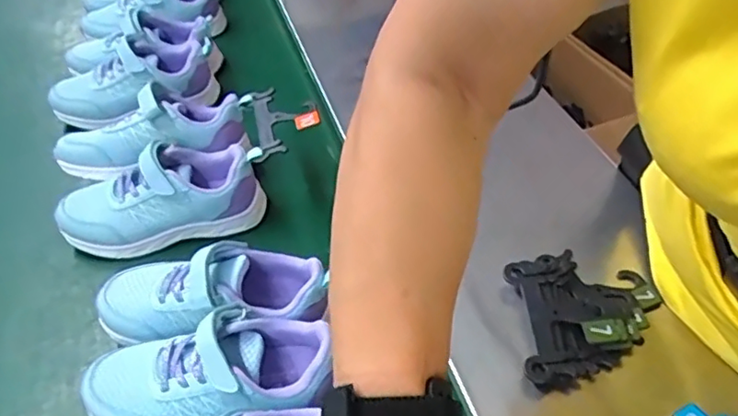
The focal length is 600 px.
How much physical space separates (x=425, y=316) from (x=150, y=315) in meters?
0.27

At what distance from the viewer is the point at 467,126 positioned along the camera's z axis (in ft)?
0.97

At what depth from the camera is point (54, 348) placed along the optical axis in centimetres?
49.9

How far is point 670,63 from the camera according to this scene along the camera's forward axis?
0.737 ft

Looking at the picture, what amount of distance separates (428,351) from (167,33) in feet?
2.17

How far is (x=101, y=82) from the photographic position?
716 millimetres

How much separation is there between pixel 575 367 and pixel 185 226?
1.181 ft

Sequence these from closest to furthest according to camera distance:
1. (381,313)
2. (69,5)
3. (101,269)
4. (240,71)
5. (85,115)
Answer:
(381,313), (101,269), (85,115), (240,71), (69,5)

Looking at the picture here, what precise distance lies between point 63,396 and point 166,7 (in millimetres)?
545

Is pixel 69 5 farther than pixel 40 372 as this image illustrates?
Yes

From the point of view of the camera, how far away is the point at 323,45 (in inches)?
37.80

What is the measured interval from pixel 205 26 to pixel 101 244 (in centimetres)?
34.4

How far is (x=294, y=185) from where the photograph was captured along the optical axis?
638mm

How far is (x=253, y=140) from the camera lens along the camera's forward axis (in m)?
0.64

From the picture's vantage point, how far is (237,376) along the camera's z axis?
15.59 inches

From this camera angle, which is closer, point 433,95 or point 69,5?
point 433,95

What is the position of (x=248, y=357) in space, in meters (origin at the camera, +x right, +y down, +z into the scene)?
(-0.082, 0.103, 0.414)

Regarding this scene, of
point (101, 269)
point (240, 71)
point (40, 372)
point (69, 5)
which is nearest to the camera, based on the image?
point (40, 372)

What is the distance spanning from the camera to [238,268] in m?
0.46

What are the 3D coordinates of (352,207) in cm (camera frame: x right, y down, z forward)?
(-0.8, 0.0, 29.4)

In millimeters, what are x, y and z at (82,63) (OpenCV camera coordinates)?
(-359, -181, 756)

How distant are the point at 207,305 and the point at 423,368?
220 mm

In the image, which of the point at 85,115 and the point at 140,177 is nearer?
the point at 140,177
